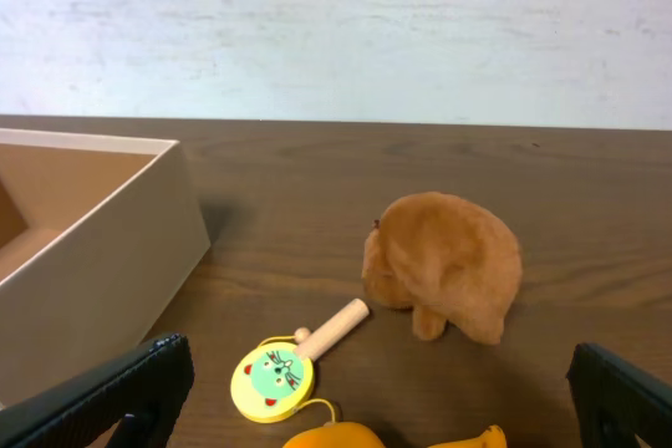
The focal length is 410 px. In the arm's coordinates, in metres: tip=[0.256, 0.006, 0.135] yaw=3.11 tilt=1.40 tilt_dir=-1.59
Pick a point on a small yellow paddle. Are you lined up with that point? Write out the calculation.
Small yellow paddle: pixel (273, 381)
Where the gripper would land, going straight down: below the picture
Error right in the picture ~ -0.069 m
Error up in the picture ~ 0.086 m
Picture right, in the arm's axes = (cos(yaw), sin(yaw)) = (cos(3.11), sin(3.11)) = (-1.000, 0.032)
Picture up, in the arm's axes = (-sin(yaw), cos(yaw)) = (-0.032, -1.000)
Move = error right * picture right + error up * picture up = -0.069 * (-1.000, 0.032) + 0.086 * (-0.032, -1.000) = (0.066, -0.088) m
Target = tip + move = (0.256, 0.006) + (0.066, -0.088) = (0.322, -0.082) m
Distance to move = sqrt(0.066**2 + (-0.088)**2) = 0.110 m
Lined up (within 0.02 m)? 0.110 >= 0.02, so no
